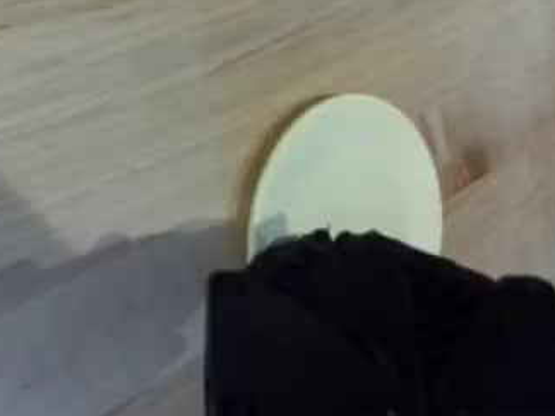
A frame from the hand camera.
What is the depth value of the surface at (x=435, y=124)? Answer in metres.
Looks like 0.304 m.
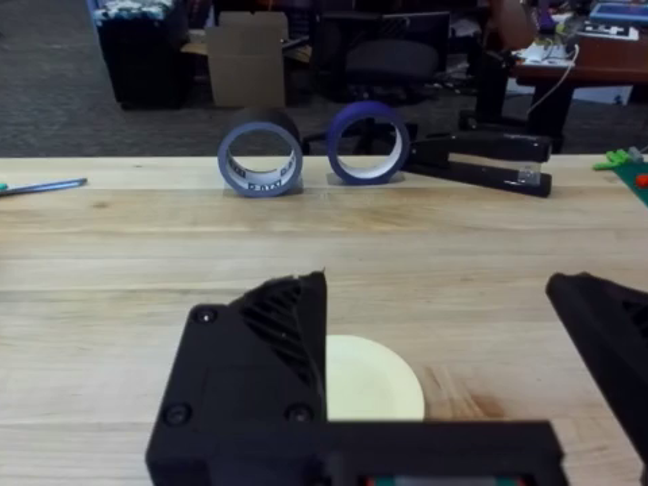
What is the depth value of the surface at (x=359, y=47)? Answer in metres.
Looks like 2.097 m.
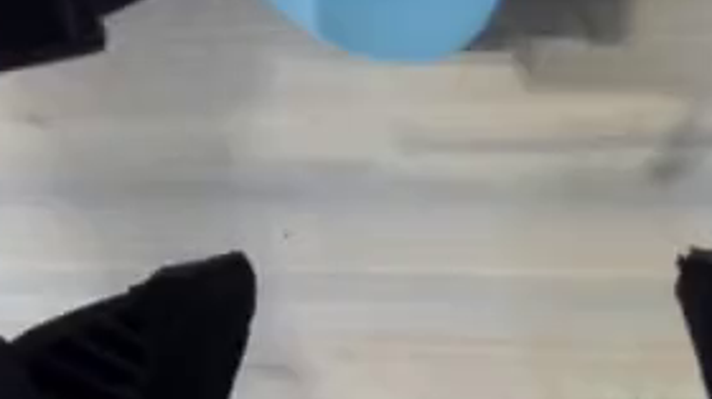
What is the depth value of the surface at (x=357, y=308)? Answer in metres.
Looks like 0.375 m.
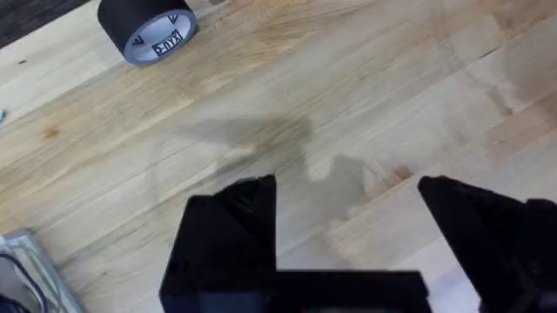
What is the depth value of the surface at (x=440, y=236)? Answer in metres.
Looks like 0.426 m.
